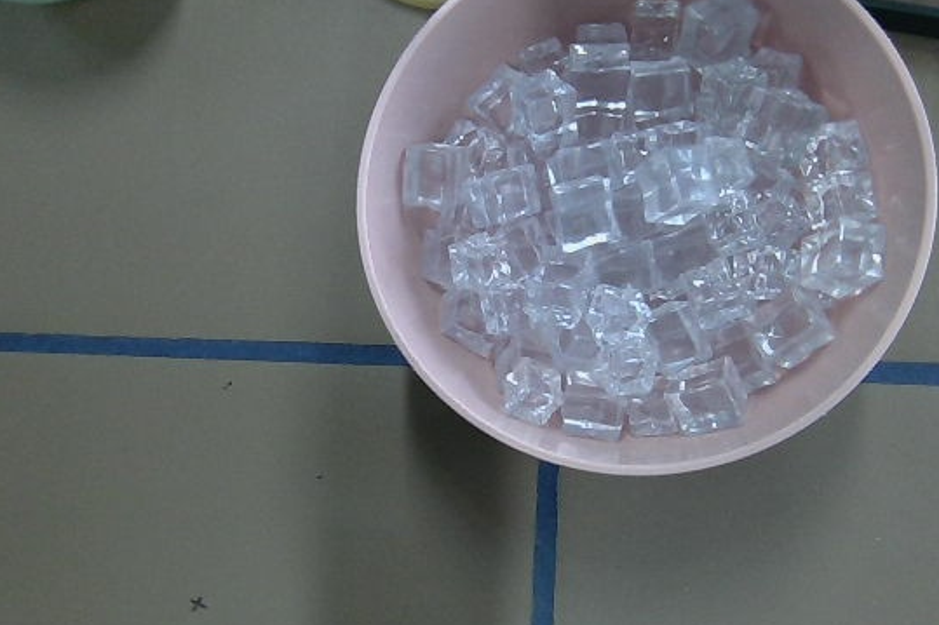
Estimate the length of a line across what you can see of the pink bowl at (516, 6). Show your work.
Physical size ~ 20.4 cm
Edge pixels: (358, 221), (934, 221)
Size in the image = 934 - 358 = 576 px
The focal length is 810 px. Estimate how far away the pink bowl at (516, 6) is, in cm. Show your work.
Distance from the camera = focal length * physical size / size in the image = 810 * 20.4 / 576 = 28.7 cm
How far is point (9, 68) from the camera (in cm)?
43.2
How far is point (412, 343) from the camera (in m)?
0.299
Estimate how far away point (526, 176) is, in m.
0.332
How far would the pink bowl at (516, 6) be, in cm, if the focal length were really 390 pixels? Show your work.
Distance from the camera = focal length * physical size / size in the image = 390 * 20.4 / 576 = 13.8 cm
